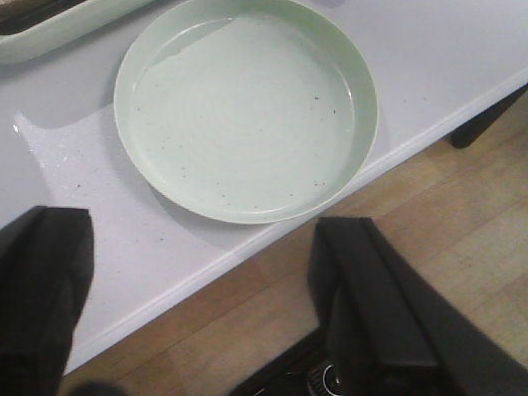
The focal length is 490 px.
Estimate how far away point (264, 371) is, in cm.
99.3
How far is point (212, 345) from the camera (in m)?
1.02
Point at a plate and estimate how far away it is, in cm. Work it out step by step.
Pixel: (247, 106)
Endpoints: (114, 93), (376, 122)
Span in the image = √((376 - 114)² + (122 - 93)²) = 264 px
Actual span ≈ 18.4 cm
Depth = focal length × actual span / span in the image = 490 × 18.4 / 264 = 34.2 cm
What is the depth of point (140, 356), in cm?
101.0
